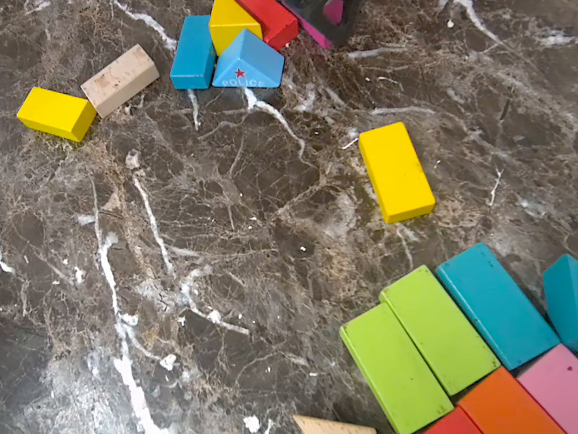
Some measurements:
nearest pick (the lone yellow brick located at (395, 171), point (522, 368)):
point (522, 368)
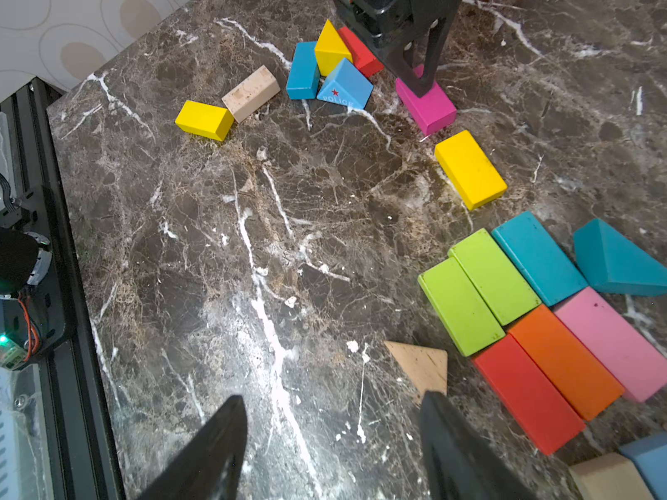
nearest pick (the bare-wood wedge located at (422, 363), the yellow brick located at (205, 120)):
bare-wood wedge
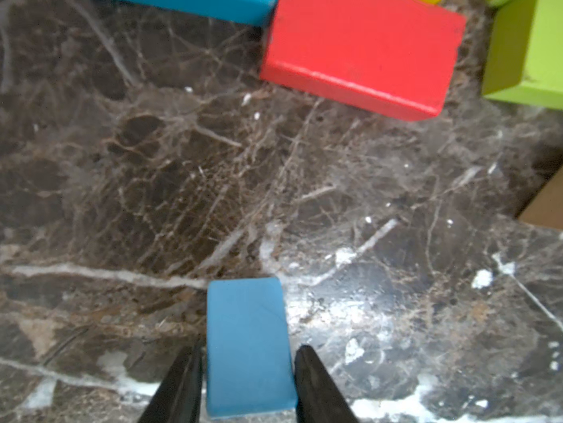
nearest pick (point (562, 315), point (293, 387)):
point (293, 387)
